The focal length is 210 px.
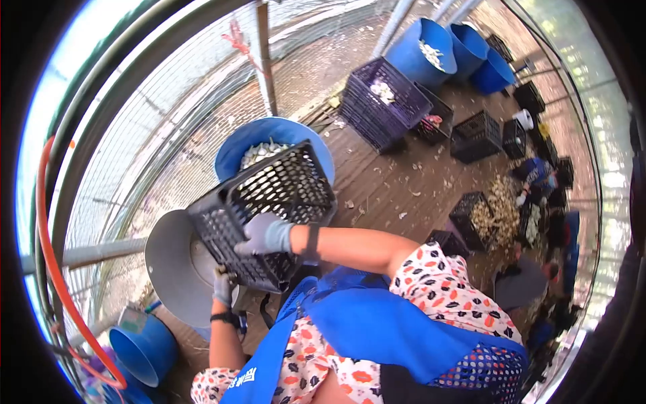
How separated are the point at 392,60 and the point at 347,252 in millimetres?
1766

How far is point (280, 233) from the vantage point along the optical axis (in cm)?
38.7

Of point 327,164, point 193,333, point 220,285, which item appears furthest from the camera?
point 193,333

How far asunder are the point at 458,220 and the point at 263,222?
5.497 feet

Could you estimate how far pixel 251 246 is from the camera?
1.295ft

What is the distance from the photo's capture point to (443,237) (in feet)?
4.758

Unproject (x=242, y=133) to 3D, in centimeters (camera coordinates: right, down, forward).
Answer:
(-58.1, -45.8, 119.0)

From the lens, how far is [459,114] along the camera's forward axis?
70.52 inches

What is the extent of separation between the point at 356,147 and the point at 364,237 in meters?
1.186

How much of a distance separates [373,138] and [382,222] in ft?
1.932

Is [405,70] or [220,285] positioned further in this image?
[405,70]

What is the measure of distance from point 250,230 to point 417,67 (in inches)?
62.87

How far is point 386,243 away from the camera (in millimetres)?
339

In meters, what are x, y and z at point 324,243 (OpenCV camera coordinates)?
(-0.015, 0.072, 0.372)

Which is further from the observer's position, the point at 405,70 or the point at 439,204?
the point at 439,204

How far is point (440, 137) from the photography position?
1546 mm

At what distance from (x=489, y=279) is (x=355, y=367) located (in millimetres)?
2539

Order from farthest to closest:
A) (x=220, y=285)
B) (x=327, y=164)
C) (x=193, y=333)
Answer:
(x=193, y=333) → (x=327, y=164) → (x=220, y=285)

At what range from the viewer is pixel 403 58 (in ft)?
4.194

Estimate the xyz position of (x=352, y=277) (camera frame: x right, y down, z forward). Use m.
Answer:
(0.050, 0.178, 0.482)

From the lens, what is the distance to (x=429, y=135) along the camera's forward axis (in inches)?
60.79

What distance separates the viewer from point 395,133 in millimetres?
1110

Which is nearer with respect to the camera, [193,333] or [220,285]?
[220,285]
